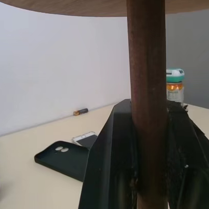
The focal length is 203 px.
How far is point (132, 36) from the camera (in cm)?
6.8
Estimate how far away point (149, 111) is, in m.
0.067
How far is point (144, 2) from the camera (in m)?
0.066
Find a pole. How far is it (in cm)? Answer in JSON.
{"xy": [146, 65], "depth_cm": 6.6}
